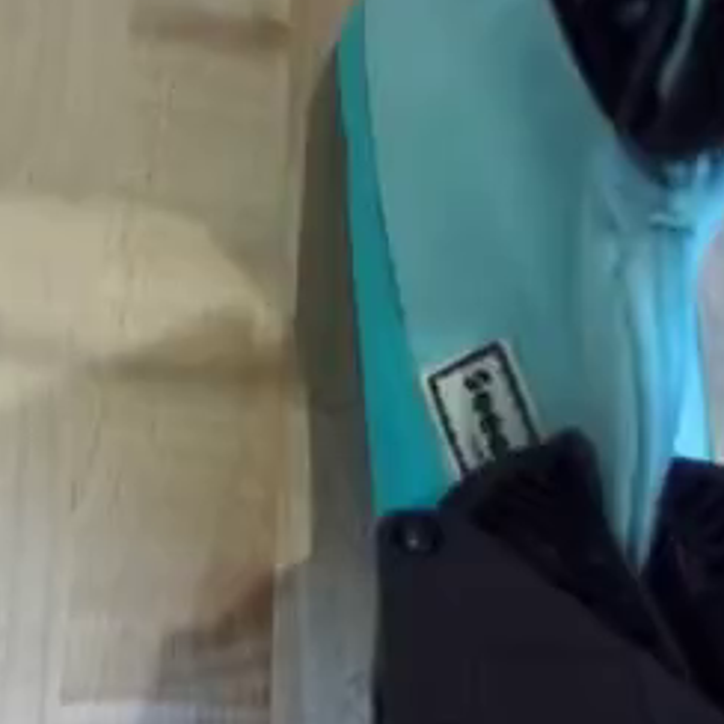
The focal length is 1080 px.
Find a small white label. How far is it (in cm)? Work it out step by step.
Pixel: (479, 402)
Edge pixels: (440, 423), (523, 391)
Apparent size = sqrt((523 - 440)^2 + (423 - 391)^2) = 89 px
Real size ≈ 1.7 cm
Distance from the camera = focal length * real size / apparent size = 1080 * 1.7 / 89 = 20.6 cm
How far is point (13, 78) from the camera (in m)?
0.278
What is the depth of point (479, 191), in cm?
21.3
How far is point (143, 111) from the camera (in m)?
0.289
